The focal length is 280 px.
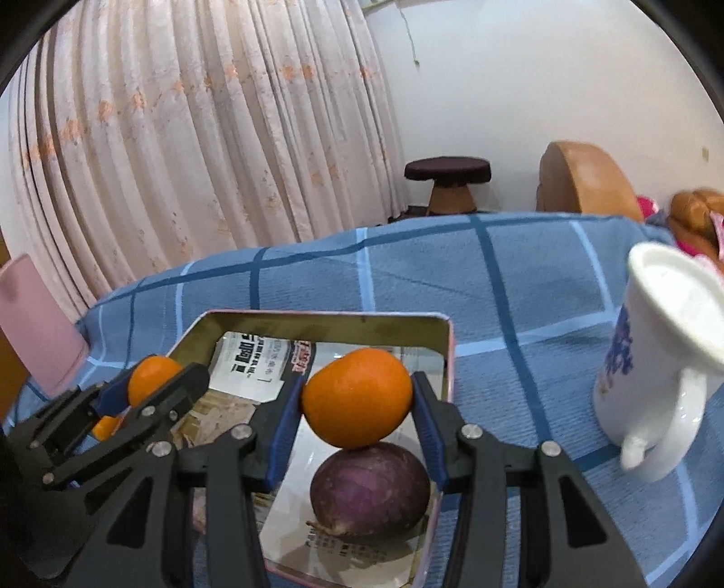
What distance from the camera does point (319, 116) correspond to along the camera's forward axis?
4.526ft

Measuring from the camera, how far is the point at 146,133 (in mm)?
686

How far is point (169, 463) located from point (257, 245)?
1387mm

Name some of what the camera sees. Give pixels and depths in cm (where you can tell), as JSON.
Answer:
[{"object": "white mug", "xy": [655, 362]}, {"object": "dark purple round fruit", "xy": [370, 488], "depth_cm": 8.1}]

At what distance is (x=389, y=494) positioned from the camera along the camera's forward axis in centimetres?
7.9

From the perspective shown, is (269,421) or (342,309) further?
(342,309)

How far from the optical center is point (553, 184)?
1.002 meters

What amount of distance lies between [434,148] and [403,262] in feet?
7.580

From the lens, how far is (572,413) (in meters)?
0.124

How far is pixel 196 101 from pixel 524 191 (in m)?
2.329

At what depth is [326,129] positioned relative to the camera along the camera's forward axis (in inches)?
57.31

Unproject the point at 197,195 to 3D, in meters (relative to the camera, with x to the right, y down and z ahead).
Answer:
(-0.668, -0.491, 0.980)

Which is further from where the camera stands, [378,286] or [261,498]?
[378,286]

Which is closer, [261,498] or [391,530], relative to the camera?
[391,530]

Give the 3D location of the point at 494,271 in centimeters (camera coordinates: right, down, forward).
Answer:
(11.1, -3.0, 19.7)

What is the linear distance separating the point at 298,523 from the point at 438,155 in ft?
8.188

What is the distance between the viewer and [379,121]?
1789mm

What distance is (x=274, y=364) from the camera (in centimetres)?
20.9
